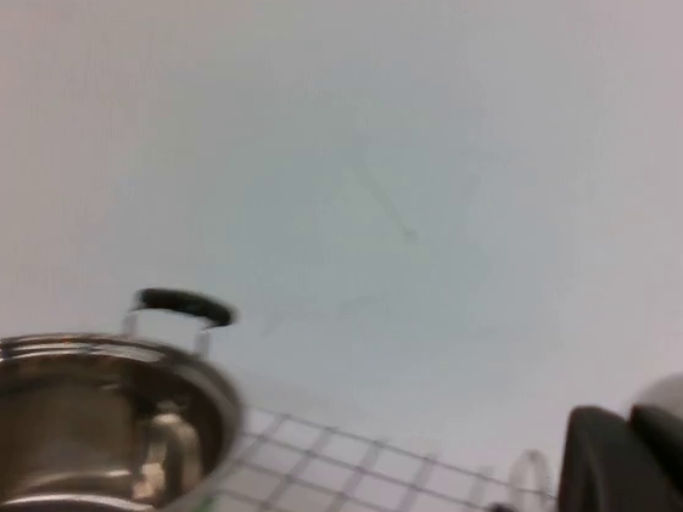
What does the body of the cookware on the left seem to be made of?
It seems to be made of shiny metal, such as stainless steel.
How far back from the lens is pixel x=397, y=264 in millimetres? Digits only.
588
What's the camera's distance to the pot near x=78, y=433 in millimetres? Digits only.
515
Find the depth of the pale wall near x=369, y=135. In millimetres, please. Digits only.
557
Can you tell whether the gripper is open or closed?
No, too little of the gripper is clearly in view to tell whether it is open or closed.
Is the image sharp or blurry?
The image is rather soft and blurry.
